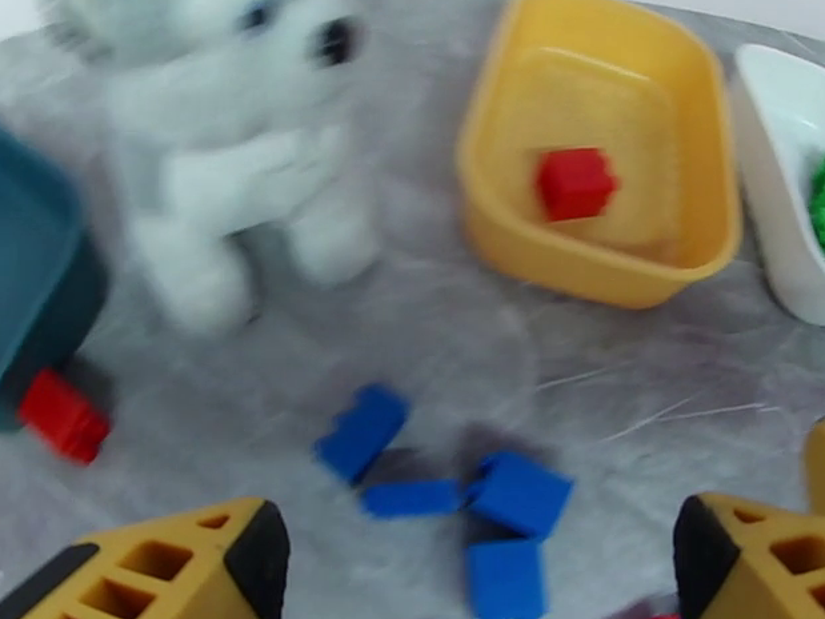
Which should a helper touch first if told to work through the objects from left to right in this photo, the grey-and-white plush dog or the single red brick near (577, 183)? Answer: The grey-and-white plush dog
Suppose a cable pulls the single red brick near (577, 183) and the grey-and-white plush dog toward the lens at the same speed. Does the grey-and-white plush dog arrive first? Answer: Yes
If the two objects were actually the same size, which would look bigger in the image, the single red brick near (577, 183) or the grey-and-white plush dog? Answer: The grey-and-white plush dog
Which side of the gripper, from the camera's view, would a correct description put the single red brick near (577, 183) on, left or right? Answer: Right
